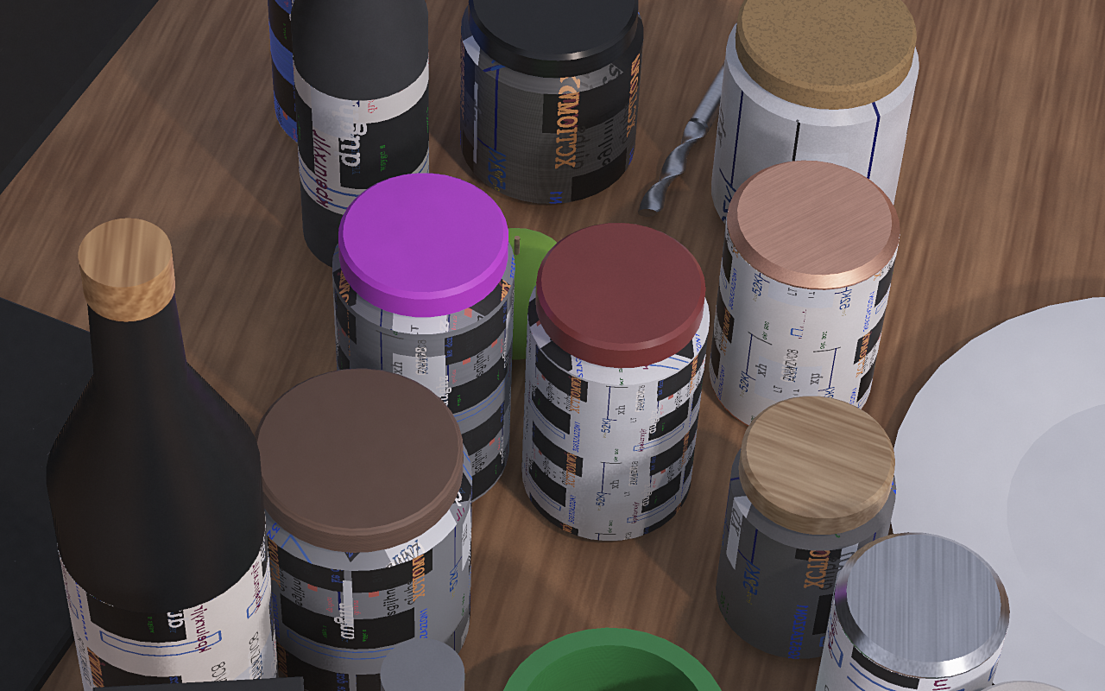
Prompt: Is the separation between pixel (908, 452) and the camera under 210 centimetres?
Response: yep

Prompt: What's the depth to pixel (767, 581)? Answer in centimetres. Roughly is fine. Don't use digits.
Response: one hundred eleven centimetres

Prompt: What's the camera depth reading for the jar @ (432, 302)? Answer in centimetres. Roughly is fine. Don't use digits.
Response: one hundred eight centimetres

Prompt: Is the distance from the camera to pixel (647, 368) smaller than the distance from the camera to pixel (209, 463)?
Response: nope

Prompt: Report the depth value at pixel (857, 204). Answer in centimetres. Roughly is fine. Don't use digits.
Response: one hundred seventeen centimetres

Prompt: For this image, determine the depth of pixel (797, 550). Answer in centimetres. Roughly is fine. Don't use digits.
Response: one hundred nine centimetres

